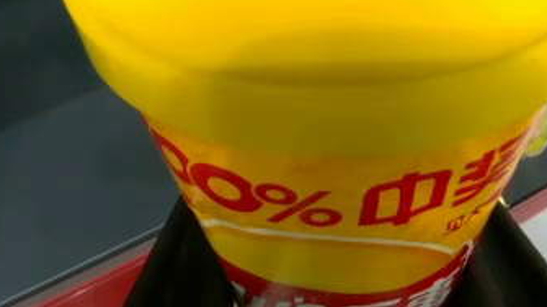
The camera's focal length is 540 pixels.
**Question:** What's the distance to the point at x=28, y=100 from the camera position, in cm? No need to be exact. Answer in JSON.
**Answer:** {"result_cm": 42}

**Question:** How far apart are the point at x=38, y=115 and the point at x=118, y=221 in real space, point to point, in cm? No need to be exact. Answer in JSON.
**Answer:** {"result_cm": 12}

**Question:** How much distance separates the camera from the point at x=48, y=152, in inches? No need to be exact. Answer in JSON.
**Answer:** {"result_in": 15}

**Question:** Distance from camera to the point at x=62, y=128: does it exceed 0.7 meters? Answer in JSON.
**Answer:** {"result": false}

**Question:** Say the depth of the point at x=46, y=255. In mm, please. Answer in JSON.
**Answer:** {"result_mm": 344}

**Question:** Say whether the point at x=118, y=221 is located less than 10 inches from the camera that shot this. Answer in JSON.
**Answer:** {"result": false}

